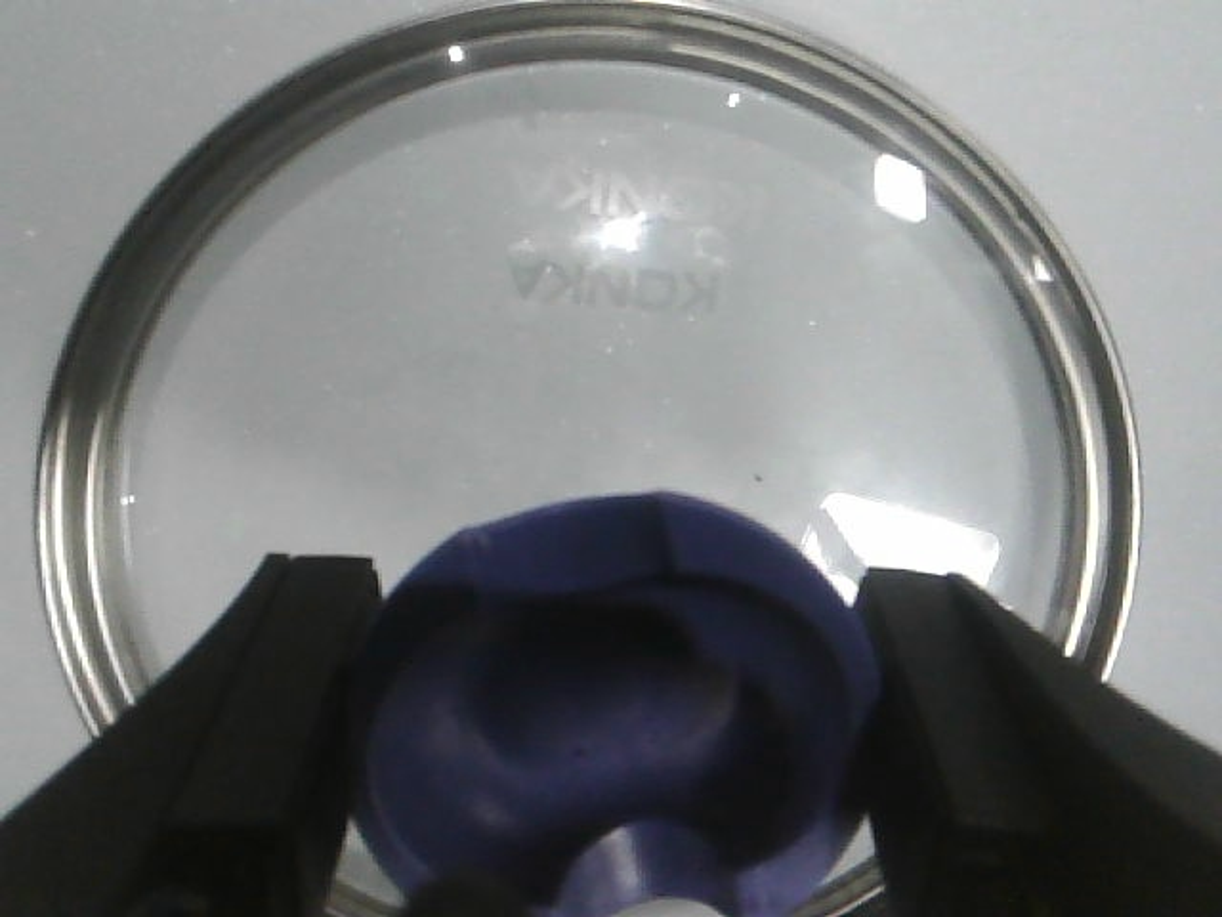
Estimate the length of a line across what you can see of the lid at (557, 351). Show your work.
Real span ≈ 16.7 cm
Endpoints: (58, 379), (1099, 322)
Span in the image = √((1099 − 58)² + (379 − 322)²) = 1043 px
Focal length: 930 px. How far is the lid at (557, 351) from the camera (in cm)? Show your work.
Depth = focal length × real span ÷ span in the image = 930 × 16.7 ÷ 1043 = 14.9 cm
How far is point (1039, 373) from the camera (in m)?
0.16
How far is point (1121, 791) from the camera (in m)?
0.07
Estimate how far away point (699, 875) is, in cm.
10.0
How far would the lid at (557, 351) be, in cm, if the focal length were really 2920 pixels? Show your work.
Depth = focal length × real span ÷ span in the image = 2920 × 16.7 ÷ 1043 = 46.8 cm
